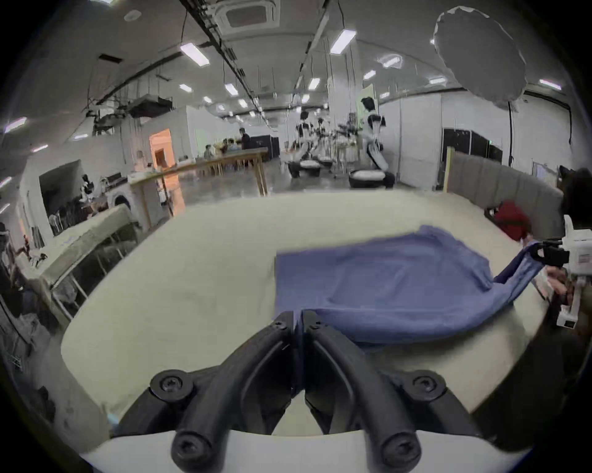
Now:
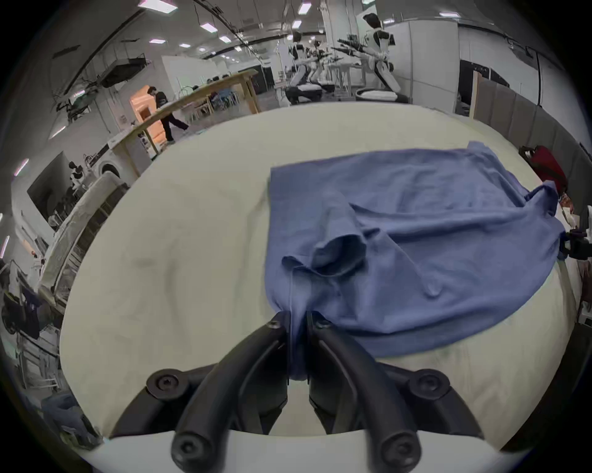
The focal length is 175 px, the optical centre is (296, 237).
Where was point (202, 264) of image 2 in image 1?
[237, 306]
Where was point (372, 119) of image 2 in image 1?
[352, 213]
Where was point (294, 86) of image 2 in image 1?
[297, 162]
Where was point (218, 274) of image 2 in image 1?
[247, 312]
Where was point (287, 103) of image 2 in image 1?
[289, 177]
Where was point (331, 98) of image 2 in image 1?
[328, 175]
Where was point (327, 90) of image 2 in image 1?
[326, 165]
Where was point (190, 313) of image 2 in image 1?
[229, 330]
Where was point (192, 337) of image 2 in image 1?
[230, 343]
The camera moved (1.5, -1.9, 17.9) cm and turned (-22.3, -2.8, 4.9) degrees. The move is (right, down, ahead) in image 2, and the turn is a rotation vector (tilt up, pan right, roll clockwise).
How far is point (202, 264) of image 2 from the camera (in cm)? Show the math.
Match in image 1: (237, 306)
Lens distortion: too large to triangulate
Depth by eye ≈ 19.4 cm
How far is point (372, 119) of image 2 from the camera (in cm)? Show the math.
Match in image 1: (352, 213)
Lens distortion: too large to triangulate
Depth by eye ≈ 44.3 cm
